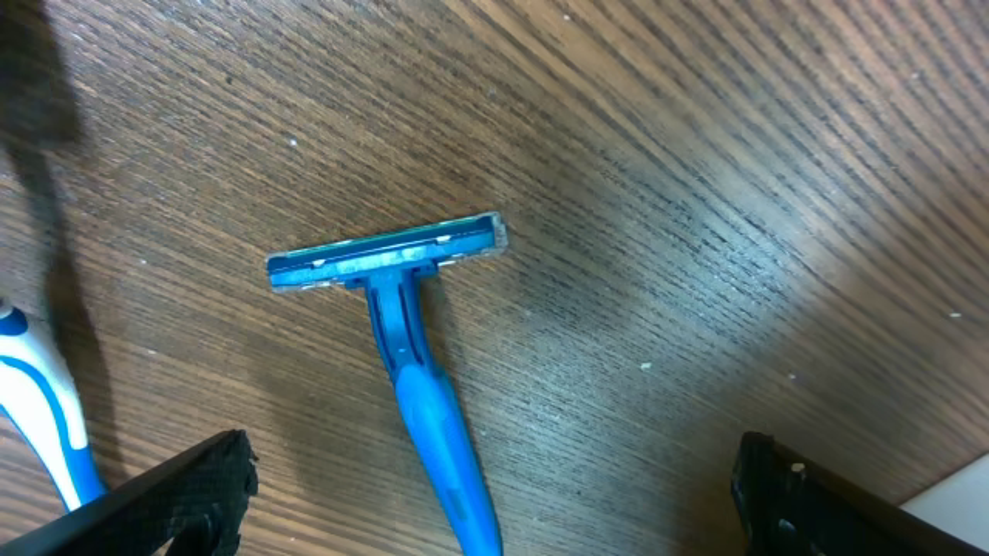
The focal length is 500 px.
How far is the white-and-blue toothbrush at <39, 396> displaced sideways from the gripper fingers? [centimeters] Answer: 9.0 cm left
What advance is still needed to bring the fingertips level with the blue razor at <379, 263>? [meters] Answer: ~0.008 m
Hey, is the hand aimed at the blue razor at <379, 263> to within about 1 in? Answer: Nope
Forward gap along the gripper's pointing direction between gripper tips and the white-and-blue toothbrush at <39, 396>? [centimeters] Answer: ~0.7 cm
